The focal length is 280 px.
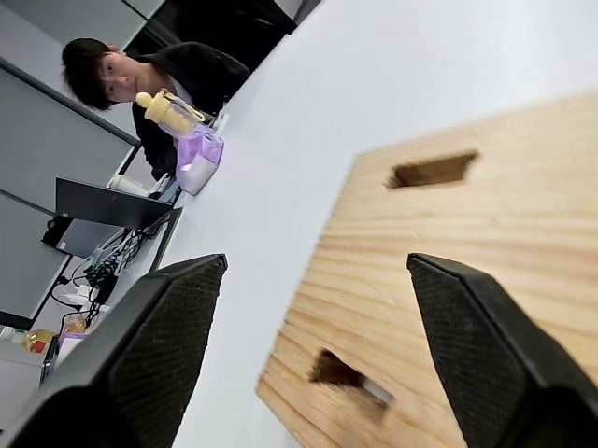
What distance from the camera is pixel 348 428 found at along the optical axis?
0.10 meters

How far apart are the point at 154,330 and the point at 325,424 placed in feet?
0.28

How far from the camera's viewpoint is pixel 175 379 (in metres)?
0.07

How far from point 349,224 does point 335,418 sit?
93mm

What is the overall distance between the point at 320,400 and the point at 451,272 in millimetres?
81

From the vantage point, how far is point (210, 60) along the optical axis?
0.98m

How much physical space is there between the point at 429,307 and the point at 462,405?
0.088ft

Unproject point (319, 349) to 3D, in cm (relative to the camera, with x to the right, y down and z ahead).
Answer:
(0.5, 5.0, 13.3)

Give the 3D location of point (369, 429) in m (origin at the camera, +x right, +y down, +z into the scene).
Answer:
(0.022, 0.066, 0.100)

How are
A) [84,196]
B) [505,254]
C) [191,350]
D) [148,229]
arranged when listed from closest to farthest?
[191,350] < [505,254] < [84,196] < [148,229]

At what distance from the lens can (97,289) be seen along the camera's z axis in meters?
1.03

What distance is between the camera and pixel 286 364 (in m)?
0.14

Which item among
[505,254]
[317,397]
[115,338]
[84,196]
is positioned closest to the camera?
[115,338]

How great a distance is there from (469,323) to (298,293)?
107 millimetres

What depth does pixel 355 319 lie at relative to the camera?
0.13m

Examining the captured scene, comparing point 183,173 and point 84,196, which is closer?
point 183,173

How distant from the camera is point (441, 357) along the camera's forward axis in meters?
0.08

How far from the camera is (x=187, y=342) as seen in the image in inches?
2.93

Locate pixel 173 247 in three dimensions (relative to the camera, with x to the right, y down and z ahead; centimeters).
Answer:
(-24.2, 1.0, 50.8)

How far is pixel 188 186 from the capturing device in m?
0.55

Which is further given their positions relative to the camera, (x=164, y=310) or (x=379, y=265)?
(x=379, y=265)

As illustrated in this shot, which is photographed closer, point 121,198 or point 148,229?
point 121,198

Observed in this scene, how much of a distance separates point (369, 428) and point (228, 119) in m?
0.75
